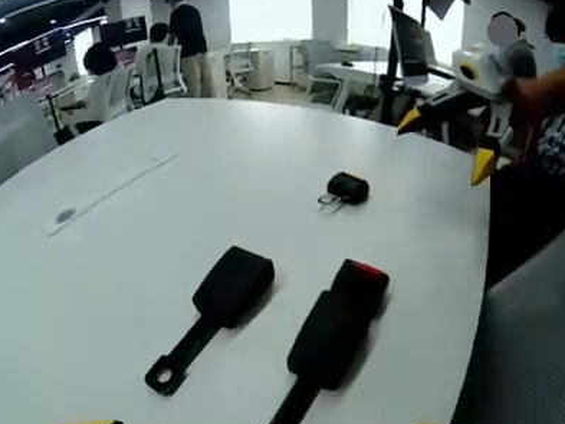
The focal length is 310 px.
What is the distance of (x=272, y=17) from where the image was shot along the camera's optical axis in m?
4.01

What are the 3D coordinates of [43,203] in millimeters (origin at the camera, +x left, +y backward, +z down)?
(486, -492, -48)

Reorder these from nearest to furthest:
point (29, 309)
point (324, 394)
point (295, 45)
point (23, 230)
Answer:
point (324, 394), point (29, 309), point (23, 230), point (295, 45)

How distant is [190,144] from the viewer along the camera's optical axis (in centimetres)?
63.8

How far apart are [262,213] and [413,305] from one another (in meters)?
0.22

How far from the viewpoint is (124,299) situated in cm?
28.6

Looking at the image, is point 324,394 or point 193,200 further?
point 193,200

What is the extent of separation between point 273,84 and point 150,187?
4.33 m

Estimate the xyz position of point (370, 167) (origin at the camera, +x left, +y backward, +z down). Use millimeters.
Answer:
(-155, -527, -83)

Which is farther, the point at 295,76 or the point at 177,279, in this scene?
the point at 295,76

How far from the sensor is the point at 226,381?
8.47 inches

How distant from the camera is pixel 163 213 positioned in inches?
16.45

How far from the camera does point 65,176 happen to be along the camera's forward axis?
589 millimetres

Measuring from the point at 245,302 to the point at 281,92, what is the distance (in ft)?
13.40

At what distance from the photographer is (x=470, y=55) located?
0.953ft

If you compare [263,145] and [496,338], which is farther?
[263,145]

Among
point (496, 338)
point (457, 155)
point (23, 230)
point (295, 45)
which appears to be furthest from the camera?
point (295, 45)

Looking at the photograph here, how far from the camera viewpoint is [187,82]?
3205 millimetres

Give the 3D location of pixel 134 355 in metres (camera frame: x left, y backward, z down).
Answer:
(0.136, -0.231, 0.126)

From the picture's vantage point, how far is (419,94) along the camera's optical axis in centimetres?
77.7

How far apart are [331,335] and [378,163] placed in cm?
40.0

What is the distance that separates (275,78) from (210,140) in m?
4.22

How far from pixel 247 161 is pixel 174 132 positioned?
29.3 centimetres
